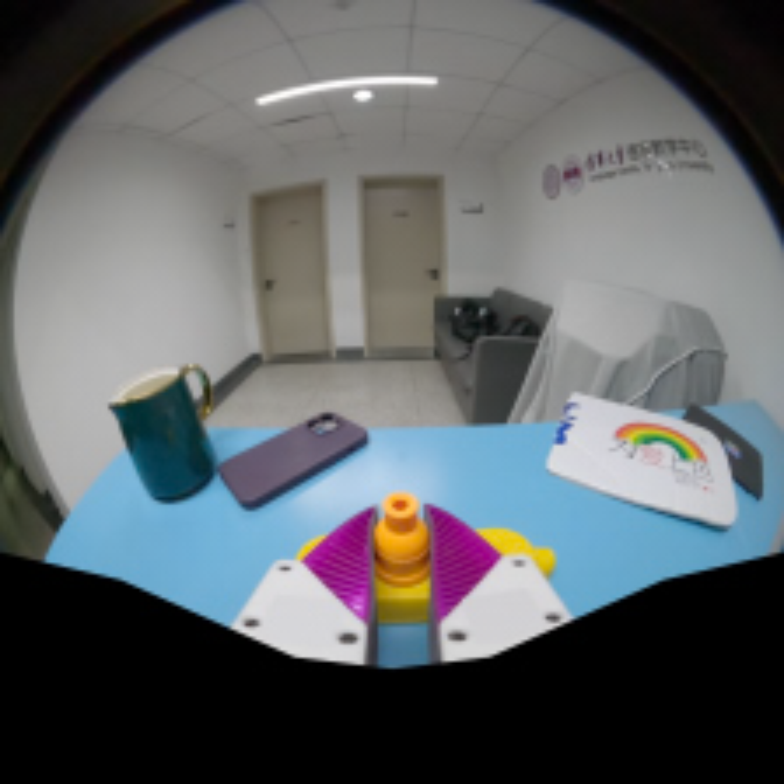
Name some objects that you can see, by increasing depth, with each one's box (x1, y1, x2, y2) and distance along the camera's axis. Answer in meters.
- yellow plastic toy: [298, 494, 556, 623]; 0.138 m
- green ceramic pitcher: [108, 364, 217, 500]; 0.216 m
- purple smartphone: [220, 413, 368, 508]; 0.273 m
- gray sofa: [434, 287, 553, 424]; 1.577 m
- black bag: [500, 315, 542, 340]; 1.979 m
- black bag: [452, 301, 497, 343]; 2.523 m
- beige door: [364, 178, 441, 357]; 3.020 m
- beige door: [256, 186, 332, 357]; 3.356 m

